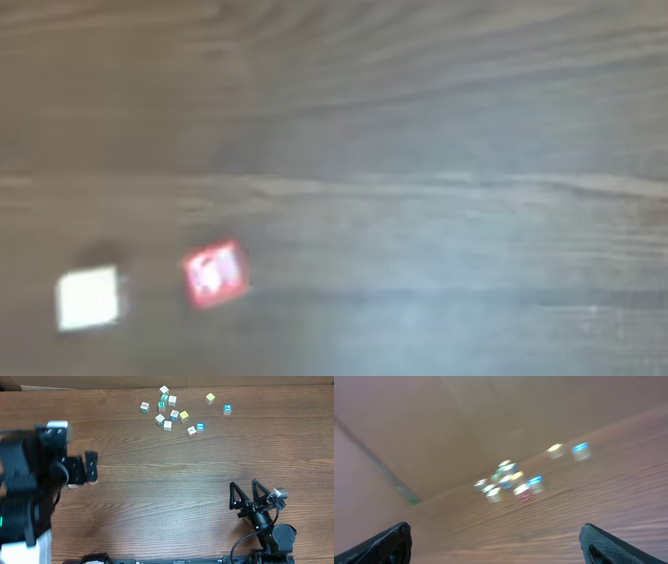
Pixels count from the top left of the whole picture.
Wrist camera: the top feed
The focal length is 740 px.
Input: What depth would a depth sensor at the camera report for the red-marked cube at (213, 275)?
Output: About 0.414 m.
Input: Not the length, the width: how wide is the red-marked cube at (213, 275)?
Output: About 0.034 m.
